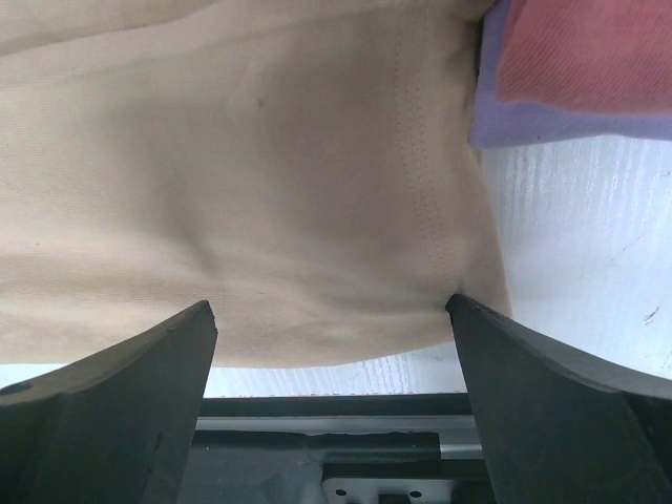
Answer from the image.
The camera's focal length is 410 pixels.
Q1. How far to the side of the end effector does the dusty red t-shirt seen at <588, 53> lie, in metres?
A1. right: 0.043 m

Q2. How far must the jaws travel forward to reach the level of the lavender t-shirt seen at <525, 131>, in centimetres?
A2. 0.9 cm

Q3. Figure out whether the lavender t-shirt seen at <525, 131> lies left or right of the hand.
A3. right

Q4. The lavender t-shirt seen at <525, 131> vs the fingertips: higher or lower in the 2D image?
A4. higher

